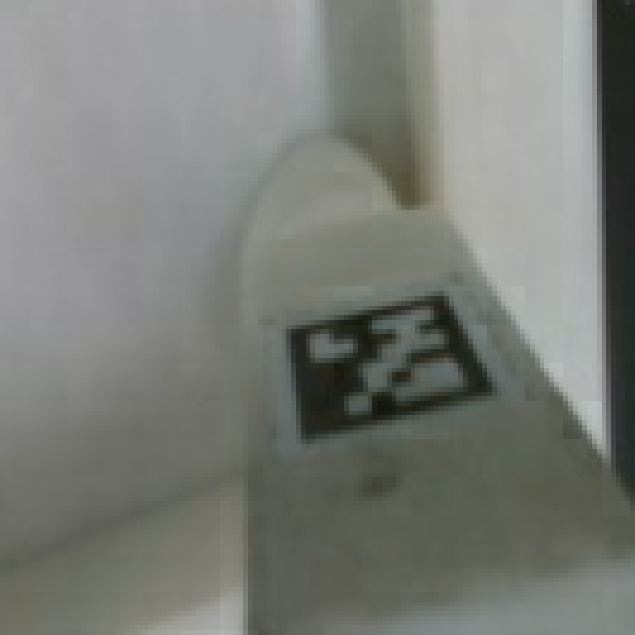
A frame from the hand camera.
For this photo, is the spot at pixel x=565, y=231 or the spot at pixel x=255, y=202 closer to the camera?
the spot at pixel x=565, y=231
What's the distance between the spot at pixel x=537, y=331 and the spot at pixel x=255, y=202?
55 mm
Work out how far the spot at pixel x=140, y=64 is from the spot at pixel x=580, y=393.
86 mm
